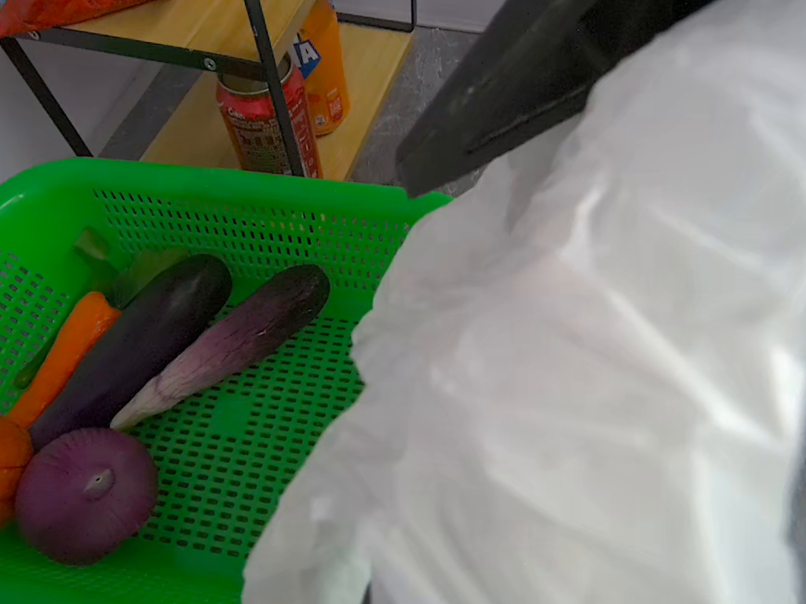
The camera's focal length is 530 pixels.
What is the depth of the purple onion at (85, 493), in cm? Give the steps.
True size ≈ 6.9 cm
Edge pixels: (47, 445), (122, 541)
Size in the image = √((122 − 47)² + (541 − 445)²) = 122 px
Depth = focal length × true size / size in the image = 530 × 6.9 / 122 = 30.0 cm
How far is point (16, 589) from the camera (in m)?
0.252
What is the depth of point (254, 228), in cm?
38.4
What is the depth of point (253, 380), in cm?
39.2
